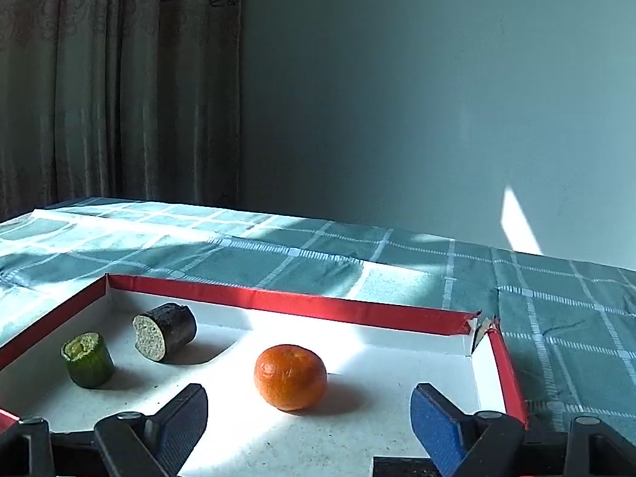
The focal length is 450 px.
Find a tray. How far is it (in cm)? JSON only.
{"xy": [259, 457], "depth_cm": 23.0}
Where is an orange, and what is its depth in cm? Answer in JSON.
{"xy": [289, 373], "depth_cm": 25.6}
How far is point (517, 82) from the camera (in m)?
0.90
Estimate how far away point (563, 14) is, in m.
0.78
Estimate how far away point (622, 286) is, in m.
0.49
